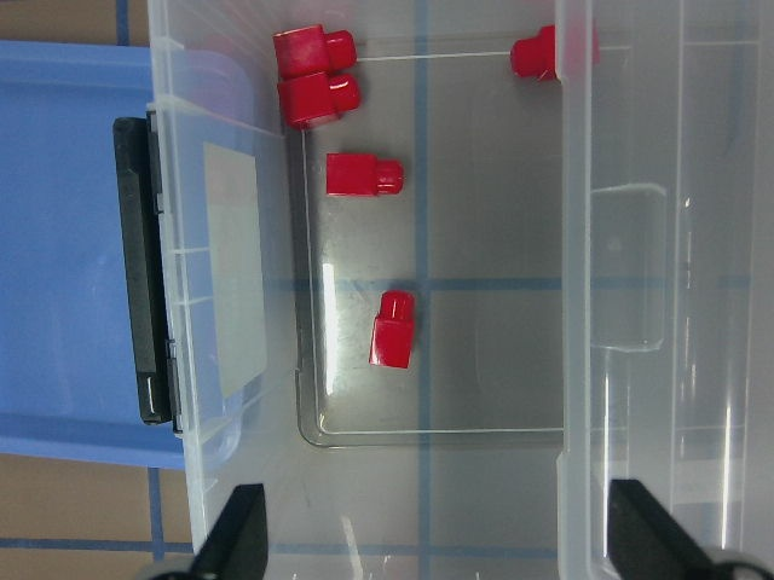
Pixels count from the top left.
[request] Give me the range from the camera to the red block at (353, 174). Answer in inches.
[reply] I'd estimate 16.2 in.
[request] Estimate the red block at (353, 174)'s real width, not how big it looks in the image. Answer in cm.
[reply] It measures about 3.0 cm.
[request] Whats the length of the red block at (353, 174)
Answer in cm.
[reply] Around 5.6 cm long.
